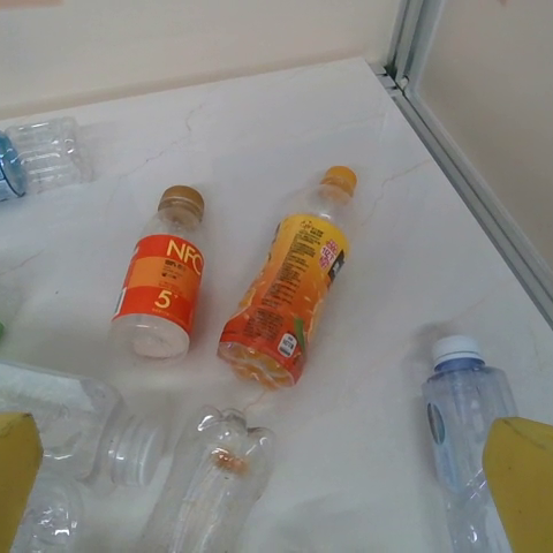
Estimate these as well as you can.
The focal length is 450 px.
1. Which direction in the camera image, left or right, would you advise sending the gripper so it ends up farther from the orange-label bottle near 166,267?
right
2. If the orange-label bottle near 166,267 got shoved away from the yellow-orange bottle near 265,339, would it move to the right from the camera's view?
no
